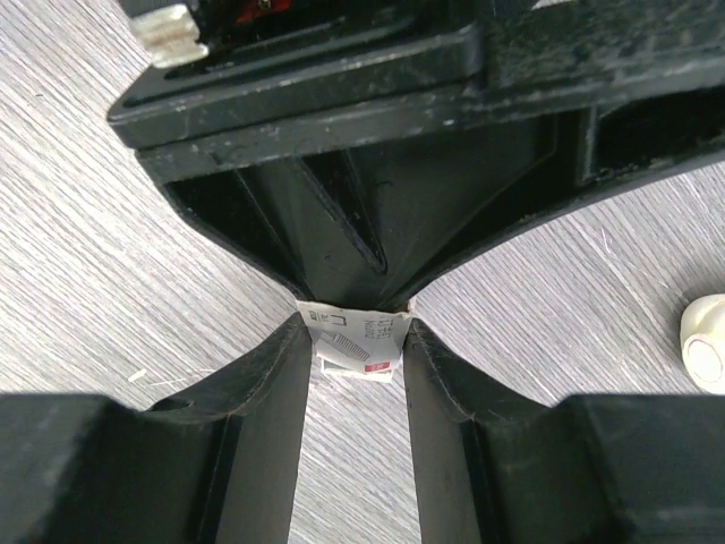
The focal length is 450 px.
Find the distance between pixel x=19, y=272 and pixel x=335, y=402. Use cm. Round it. ~14cm
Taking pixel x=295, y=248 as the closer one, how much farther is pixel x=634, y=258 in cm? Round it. ~11cm
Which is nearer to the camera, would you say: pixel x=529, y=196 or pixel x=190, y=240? pixel x=529, y=196
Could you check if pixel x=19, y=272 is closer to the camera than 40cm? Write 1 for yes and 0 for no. 1
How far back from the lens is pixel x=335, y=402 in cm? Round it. ~21cm
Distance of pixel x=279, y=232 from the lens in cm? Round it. ~10cm
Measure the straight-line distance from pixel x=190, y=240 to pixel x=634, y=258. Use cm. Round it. ~21cm
